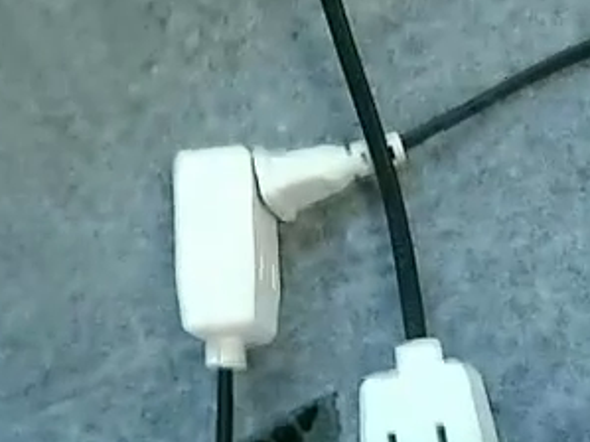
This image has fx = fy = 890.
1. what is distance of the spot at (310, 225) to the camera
26.2 cm from the camera.
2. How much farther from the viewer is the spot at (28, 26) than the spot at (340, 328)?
It's 8.3 cm deeper.
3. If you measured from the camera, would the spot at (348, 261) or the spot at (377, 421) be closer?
It looks like the spot at (377, 421) is nearer.
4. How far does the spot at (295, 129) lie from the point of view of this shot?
Somewhere near 27.6 cm.
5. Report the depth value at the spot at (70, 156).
Maybe 30.5 cm.
